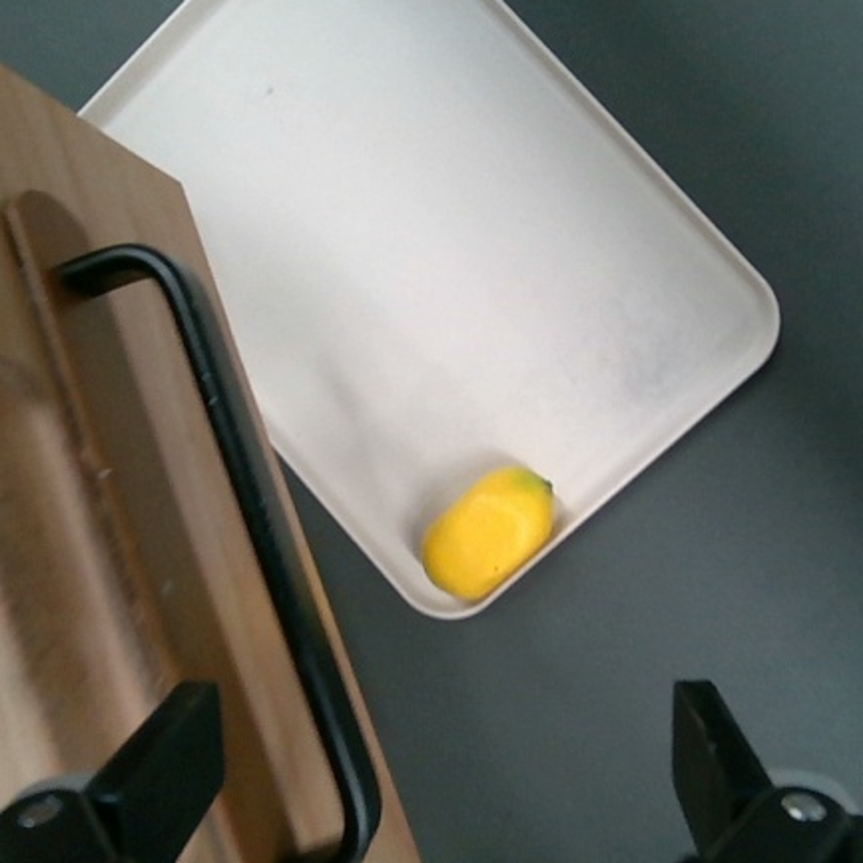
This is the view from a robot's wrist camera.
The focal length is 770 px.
In the gripper's frame of reference, is the handle @ (108,270) up or down from the jaws' axis, and how much?

8.8cm up

Would you say the lemon is less than 40cm from the gripper's fingertips? Answer yes or no.

Yes

How far forward, along the gripper's axis, is the handle @ (108,270) from the tips of the jaws?

4.4cm

Compared with the jaws, is the handle @ (108,270) on the left or the right?

Left

